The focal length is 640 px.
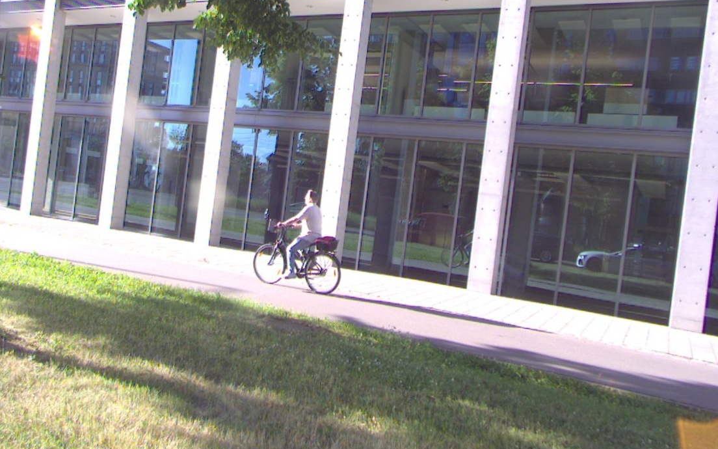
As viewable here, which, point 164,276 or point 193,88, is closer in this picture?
point 164,276

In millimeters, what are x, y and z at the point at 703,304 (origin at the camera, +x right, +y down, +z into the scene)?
(6122, 1360, 12413)

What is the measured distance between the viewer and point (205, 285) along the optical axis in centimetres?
1059

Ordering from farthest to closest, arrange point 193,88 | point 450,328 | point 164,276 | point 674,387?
1. point 193,88
2. point 164,276
3. point 450,328
4. point 674,387

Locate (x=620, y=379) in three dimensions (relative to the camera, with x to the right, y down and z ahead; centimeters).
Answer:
(299, 172, 790)

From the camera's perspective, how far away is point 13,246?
12465 mm

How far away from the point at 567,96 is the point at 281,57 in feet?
73.0

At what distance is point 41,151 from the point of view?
2014cm

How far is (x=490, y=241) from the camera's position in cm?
1398

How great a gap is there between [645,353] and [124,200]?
14635 millimetres

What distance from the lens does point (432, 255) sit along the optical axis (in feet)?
89.1

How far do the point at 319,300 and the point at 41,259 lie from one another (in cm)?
508

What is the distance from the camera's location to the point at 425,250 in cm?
2878

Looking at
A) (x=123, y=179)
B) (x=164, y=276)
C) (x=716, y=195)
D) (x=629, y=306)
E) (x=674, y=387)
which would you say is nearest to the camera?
(x=674, y=387)

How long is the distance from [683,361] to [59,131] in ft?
76.8

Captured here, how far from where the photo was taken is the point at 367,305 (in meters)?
10.7

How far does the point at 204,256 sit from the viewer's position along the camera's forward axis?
586 inches

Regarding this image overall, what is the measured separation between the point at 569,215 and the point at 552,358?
7.42 metres

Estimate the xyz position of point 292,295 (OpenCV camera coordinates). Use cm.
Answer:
(-114, 115, 1074)

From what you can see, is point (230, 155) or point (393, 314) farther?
point (230, 155)

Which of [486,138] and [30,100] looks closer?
[486,138]

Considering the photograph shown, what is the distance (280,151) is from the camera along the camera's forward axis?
2028 centimetres

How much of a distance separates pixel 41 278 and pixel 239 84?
10080 millimetres
